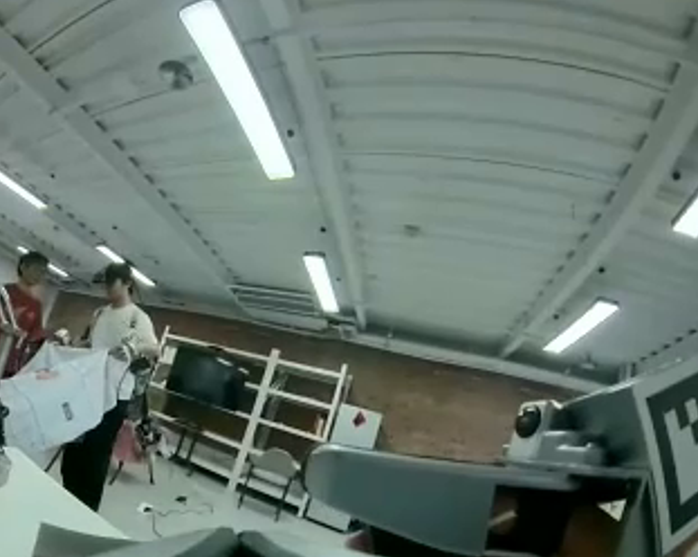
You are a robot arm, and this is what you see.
**Question:** Find the real distance, not the image one, between point (479, 176) and point (382, 499).
**Answer:** 2.63 meters

**Question:** From the camera's point of view, which is nearer: point (135, 461) or point (124, 167)?
**Answer:** point (135, 461)

**Question:** Q: distance between point (277, 475) and point (124, 167)?
**Answer:** 3.57 meters

**Question:** How far is point (135, 461) from point (270, 142)?
**Answer:** 2.86 meters

**Question:** what depth is point (277, 475) at
**Answer:** 3.26 meters

**Question:** depth of point (382, 499)
**Answer:** 0.11 meters

**Question:** Say which is more distant from the camera: point (270, 142) or point (158, 290).
**Answer:** point (158, 290)

